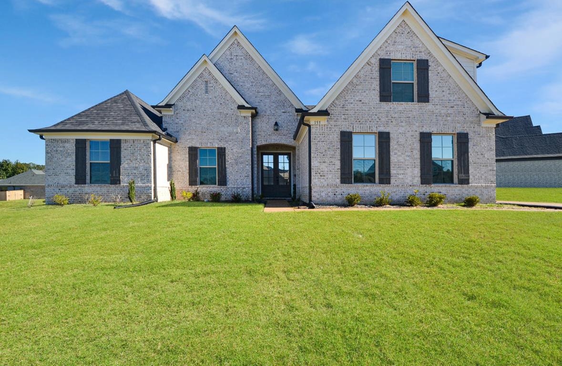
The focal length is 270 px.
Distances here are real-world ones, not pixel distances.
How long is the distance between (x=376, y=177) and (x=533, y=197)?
10755 millimetres

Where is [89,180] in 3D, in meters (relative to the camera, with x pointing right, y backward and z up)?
(-8.63, -12.16, 0.10)

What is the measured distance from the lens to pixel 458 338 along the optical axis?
310cm

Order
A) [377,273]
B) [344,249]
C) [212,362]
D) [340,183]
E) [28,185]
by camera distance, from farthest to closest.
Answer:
[28,185], [340,183], [344,249], [377,273], [212,362]

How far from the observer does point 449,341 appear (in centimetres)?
305

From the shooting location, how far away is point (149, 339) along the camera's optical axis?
298cm

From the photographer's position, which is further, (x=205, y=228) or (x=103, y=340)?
(x=205, y=228)

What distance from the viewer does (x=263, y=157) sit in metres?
15.3

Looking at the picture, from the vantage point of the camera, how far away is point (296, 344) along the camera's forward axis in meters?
2.96

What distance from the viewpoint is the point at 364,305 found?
3.65 metres

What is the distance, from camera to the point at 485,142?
10.9m

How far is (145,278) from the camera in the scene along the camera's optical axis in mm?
4203

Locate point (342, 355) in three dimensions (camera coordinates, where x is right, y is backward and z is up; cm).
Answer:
(64, -282, -181)

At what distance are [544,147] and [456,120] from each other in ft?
69.4

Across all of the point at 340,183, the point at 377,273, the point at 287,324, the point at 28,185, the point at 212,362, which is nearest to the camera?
the point at 212,362

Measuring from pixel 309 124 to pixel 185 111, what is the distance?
691 cm

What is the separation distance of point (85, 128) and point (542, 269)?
15.4 metres

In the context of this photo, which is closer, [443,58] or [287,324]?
[287,324]

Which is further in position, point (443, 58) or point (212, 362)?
point (443, 58)

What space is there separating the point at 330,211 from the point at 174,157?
9083mm

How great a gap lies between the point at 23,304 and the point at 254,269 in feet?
10.1

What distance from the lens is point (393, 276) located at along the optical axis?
171 inches

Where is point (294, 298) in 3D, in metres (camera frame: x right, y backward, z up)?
(0.19, -3.76, -1.61)
